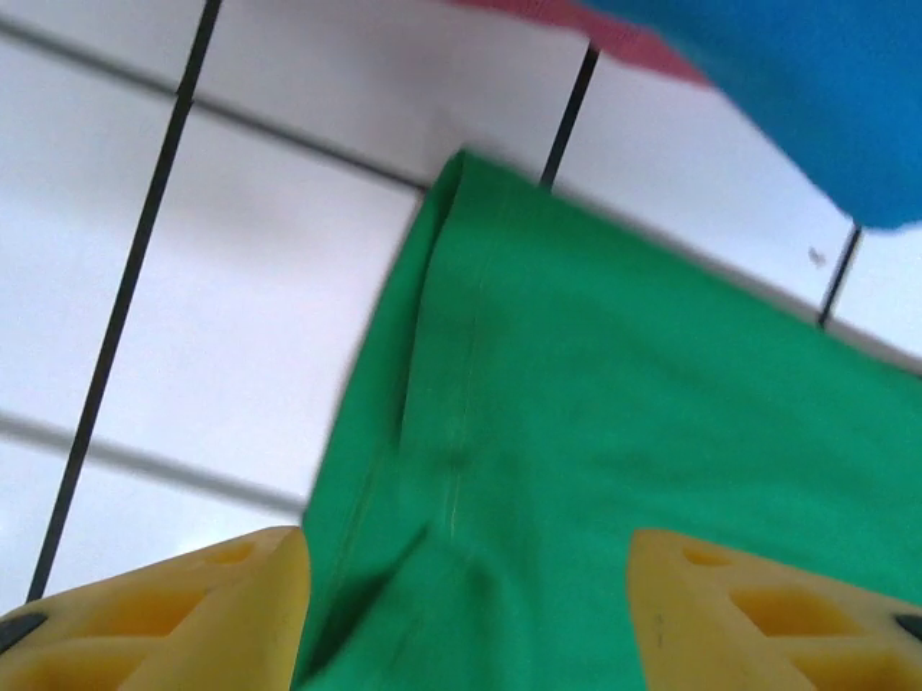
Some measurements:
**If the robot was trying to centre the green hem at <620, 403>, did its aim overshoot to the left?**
yes

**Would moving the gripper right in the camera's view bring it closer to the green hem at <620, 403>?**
yes

